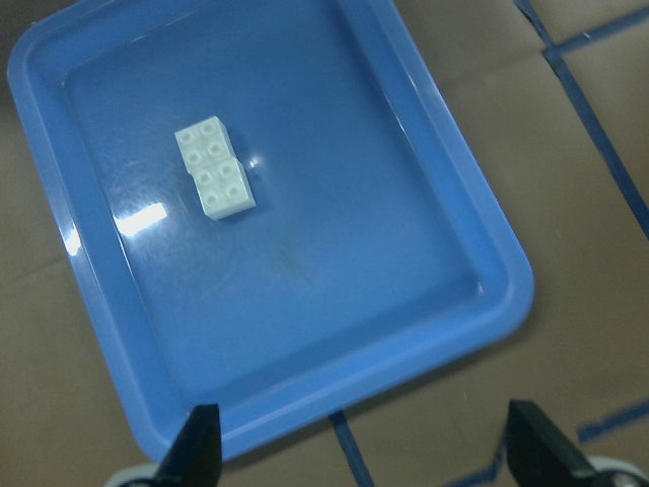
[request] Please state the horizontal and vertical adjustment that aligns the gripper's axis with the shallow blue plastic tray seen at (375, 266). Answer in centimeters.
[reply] It's 2.1cm to the right and 2.4cm up.
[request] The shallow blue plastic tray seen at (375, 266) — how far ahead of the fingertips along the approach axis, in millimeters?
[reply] 165mm or so.
